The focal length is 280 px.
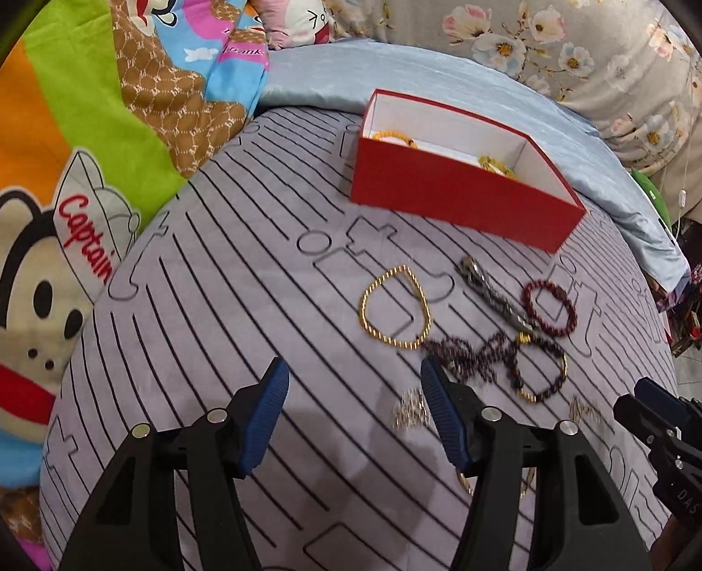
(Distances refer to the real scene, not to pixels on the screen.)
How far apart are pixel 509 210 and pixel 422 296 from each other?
0.397ft

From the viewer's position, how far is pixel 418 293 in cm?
19.4

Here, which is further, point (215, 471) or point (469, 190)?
point (469, 190)

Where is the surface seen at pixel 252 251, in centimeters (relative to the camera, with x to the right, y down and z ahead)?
(-7.3, -2.5, 19.8)

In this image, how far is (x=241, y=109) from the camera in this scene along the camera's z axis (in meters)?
0.328

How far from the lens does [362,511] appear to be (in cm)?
11.1

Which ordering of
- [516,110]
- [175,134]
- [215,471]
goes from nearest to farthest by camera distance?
[215,471] → [175,134] → [516,110]

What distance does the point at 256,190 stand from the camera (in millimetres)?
239

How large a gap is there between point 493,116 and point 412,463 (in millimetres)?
554

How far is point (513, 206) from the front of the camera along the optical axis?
0.210 meters

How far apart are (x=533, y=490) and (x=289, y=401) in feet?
0.565

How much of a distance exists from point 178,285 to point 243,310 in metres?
0.057

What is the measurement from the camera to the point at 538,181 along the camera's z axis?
11.00 inches

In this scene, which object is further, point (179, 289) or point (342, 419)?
point (179, 289)

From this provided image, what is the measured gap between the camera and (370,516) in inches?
4.31

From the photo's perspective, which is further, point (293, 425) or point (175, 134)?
point (175, 134)

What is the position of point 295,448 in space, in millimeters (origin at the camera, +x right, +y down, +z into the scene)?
(-30, 87, 129)

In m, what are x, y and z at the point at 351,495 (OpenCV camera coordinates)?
(0.000, 0.111, 0.116)

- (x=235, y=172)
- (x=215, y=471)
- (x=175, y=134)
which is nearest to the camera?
(x=215, y=471)

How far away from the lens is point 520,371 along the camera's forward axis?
167 mm

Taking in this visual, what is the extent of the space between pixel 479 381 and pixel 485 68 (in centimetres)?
118.7

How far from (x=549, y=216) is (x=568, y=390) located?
0.512 feet

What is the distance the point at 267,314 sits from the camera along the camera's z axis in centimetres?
17.1
